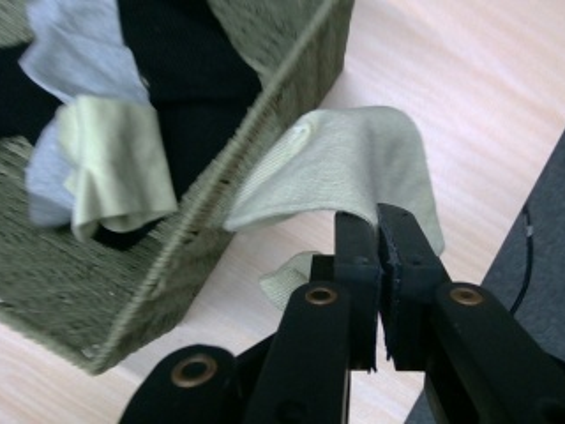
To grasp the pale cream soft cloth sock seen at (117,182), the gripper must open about 2.4 inches.
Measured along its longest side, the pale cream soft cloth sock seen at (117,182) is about 3.7 inches.
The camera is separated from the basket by 10.3 inches.
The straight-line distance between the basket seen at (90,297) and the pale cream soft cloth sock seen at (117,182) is 3.3 inches.
